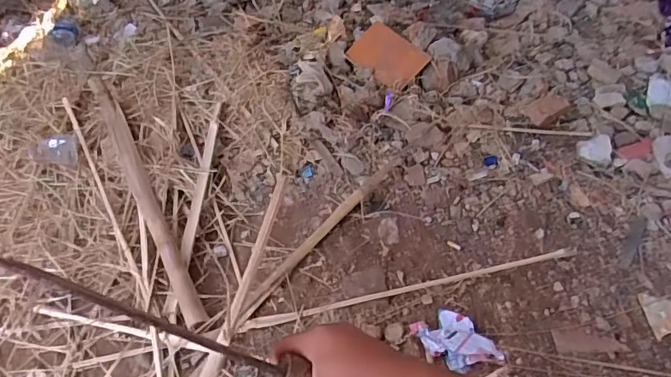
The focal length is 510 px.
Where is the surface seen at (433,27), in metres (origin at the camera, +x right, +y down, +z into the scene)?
(0.245, -0.402, 1.284)

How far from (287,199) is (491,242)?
41.5cm

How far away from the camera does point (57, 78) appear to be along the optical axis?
4.355 ft

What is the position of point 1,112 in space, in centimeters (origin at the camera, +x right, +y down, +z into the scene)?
(-79.9, -18.2, 123.0)

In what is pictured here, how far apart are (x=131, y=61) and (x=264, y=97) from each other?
0.411 m

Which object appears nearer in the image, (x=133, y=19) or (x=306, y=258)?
(x=306, y=258)

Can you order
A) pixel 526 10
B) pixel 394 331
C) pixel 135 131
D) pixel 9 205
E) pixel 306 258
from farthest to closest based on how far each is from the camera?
pixel 526 10 → pixel 135 131 → pixel 9 205 → pixel 306 258 → pixel 394 331

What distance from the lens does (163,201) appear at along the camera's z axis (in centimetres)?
104.8

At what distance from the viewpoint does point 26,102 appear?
127.2cm

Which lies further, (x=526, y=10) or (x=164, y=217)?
(x=526, y=10)

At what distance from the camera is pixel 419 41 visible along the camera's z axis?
1252 mm

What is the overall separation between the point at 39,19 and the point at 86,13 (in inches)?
5.90

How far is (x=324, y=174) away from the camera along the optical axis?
1109 mm

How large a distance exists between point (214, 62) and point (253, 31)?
154 mm

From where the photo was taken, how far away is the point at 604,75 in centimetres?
120.4

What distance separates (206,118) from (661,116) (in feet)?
3.313

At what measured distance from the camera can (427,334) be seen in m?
0.819

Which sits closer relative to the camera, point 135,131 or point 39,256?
point 39,256

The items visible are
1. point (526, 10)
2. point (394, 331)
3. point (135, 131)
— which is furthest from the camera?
point (526, 10)

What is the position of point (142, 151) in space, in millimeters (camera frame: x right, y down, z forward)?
(-428, -83, 1137)

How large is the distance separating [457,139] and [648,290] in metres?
0.463

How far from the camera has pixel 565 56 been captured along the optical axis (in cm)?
126.6

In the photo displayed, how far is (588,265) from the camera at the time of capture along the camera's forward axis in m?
0.912
